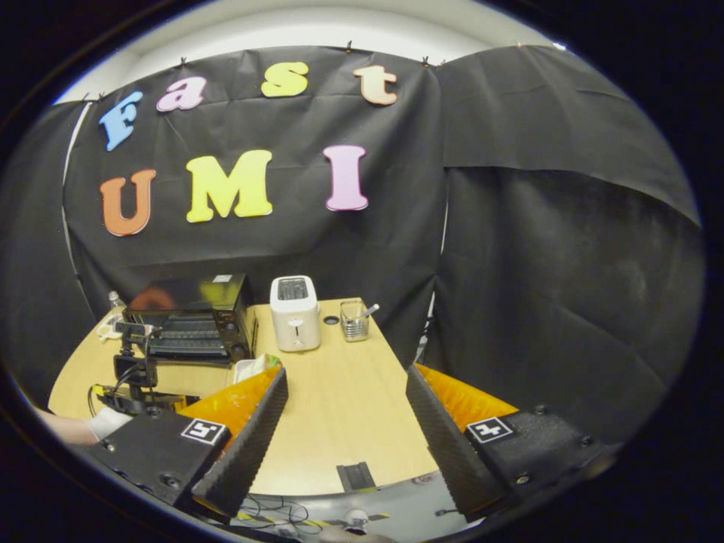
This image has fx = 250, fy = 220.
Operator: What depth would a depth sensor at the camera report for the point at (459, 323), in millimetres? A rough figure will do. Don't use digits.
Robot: nine hundred sixty-one millimetres
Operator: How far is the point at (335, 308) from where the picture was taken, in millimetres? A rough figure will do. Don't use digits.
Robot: eight hundred forty millimetres
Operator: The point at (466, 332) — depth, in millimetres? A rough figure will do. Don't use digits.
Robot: nine hundred fifteen millimetres
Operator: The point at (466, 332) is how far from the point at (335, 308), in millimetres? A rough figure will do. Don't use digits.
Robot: five hundred fifty-eight millimetres
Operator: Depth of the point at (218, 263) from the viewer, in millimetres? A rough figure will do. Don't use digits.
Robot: eight hundred fifty-two millimetres
